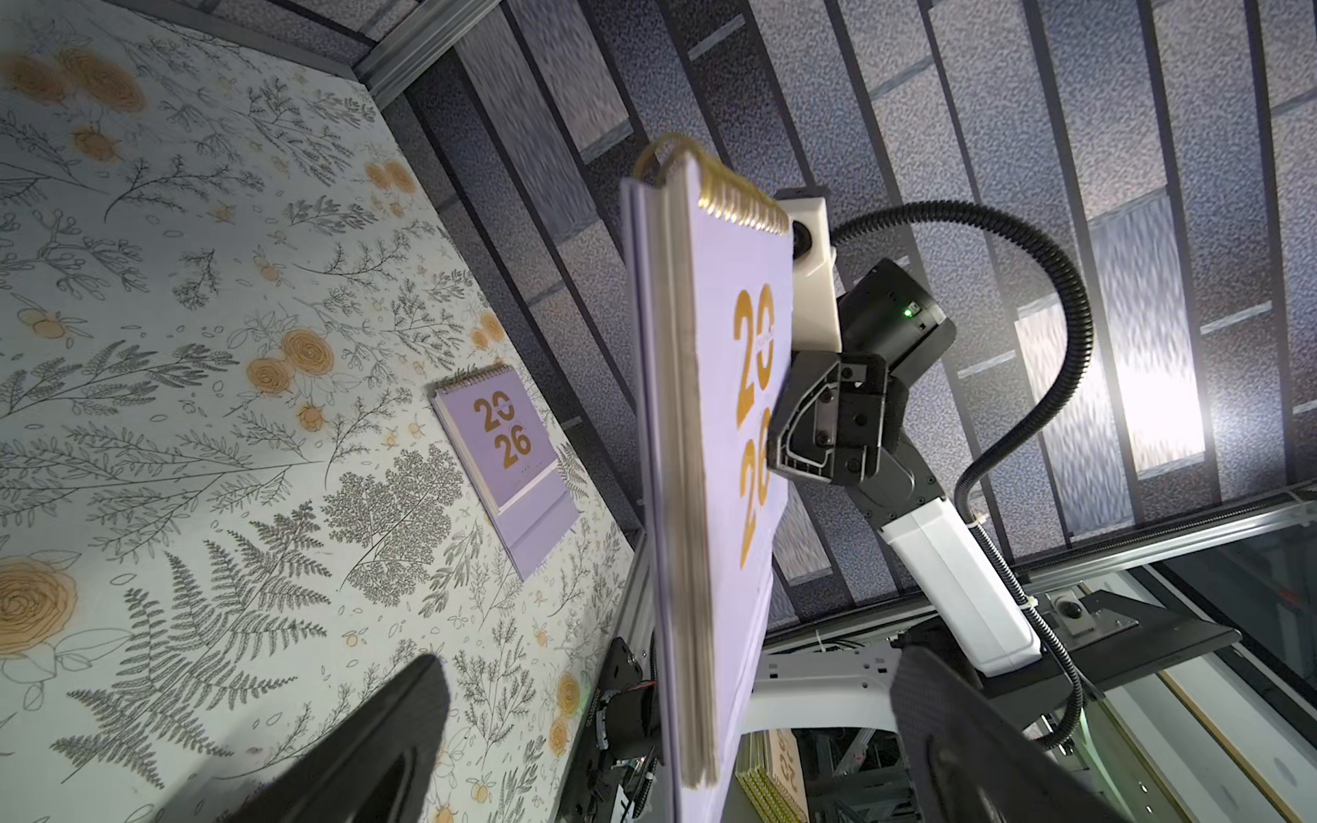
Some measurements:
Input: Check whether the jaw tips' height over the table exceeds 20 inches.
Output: nope
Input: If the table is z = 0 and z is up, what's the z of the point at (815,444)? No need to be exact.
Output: 14 inches
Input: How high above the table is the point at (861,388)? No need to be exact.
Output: 15 inches
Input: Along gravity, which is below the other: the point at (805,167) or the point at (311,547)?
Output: the point at (311,547)
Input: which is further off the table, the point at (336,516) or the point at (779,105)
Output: the point at (779,105)
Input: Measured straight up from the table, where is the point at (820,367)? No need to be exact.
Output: 14 inches
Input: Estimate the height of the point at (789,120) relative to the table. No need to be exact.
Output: 18 inches
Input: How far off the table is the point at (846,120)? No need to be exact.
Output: 20 inches
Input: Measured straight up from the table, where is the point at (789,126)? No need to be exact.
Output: 18 inches
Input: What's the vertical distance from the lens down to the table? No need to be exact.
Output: 14 inches
